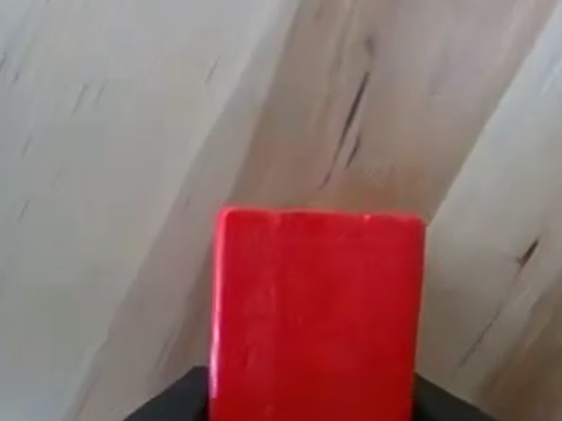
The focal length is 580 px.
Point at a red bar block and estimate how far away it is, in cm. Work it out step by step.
Position in the image: (318, 272)
Endpoints: (208, 405), (410, 414)
Apparent size = √((410 - 208)² + (414 - 405)²) = 202 px
Actual size ≈ 2.9 cm
Distance from the camera = focal length · actual size / apparent size = 580 · 2.9 / 202 = 8.3 cm
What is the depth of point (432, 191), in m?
0.103
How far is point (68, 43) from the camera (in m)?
0.103
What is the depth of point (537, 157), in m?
0.102
